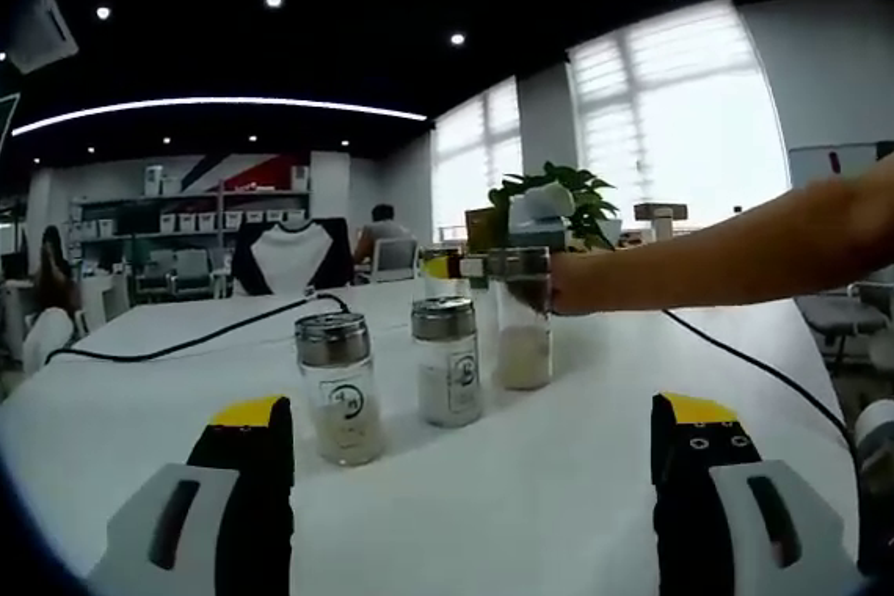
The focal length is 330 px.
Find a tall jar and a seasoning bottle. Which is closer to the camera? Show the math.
Tall jar: pixel (333, 341), depth: about 16.1 cm
Seasoning bottle: pixel (441, 320), depth: about 21.1 cm
Depths: 16.1 < 21.1
Closer to the camera: tall jar
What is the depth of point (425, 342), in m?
0.21
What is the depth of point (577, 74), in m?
2.57
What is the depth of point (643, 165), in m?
2.22
